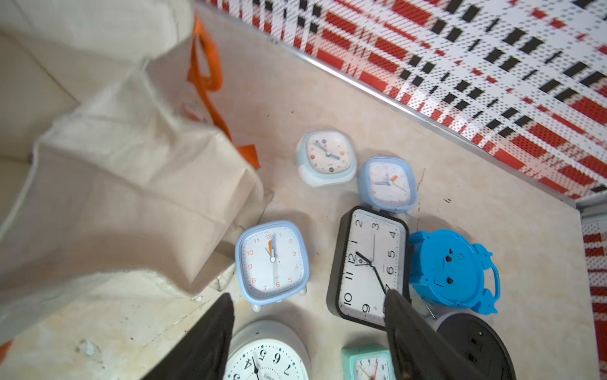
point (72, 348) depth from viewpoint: 24.1 cm
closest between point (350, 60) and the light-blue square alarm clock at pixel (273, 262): The light-blue square alarm clock at pixel (273, 262)
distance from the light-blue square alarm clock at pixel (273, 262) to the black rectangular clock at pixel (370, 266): 13.9 cm
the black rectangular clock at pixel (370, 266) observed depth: 30.8 cm
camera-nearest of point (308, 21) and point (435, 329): Point (435, 329)
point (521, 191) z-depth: 46.1 cm
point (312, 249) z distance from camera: 33.0 cm
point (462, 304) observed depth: 30.3 cm
